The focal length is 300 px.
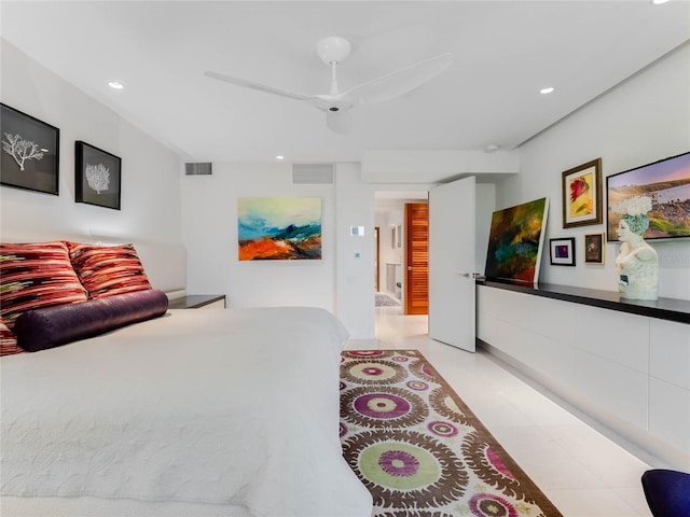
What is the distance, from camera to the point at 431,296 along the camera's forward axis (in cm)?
433

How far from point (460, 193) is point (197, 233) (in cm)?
357

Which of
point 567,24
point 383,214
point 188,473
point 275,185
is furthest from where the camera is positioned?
point 383,214

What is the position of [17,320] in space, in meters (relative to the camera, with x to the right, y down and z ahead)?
(-1.47, 0.28, 1.37)

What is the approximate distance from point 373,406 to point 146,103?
10.4 ft

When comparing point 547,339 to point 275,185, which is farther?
point 275,185

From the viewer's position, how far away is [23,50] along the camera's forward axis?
6.47ft

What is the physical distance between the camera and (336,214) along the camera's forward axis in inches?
166

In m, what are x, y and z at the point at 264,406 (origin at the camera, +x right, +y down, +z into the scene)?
(-0.23, 0.43, 0.88)

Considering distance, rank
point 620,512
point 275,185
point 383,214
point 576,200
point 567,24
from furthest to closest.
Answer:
point 383,214 → point 275,185 → point 576,200 → point 567,24 → point 620,512

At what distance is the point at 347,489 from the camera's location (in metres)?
0.87

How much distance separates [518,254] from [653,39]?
2.11 m

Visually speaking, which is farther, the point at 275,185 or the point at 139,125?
the point at 275,185

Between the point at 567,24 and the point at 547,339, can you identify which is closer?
the point at 567,24

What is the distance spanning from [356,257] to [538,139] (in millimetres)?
2557

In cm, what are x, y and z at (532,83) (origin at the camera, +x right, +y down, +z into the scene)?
(144, -135, 235)

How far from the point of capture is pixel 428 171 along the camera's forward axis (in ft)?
12.6

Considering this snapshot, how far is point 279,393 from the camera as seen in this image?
937 millimetres

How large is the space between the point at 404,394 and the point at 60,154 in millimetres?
3305

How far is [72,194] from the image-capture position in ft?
7.92

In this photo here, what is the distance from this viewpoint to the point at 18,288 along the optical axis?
1.43 m

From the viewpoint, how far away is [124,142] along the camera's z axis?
302 cm

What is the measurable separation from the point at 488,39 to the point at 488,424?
8.30 ft
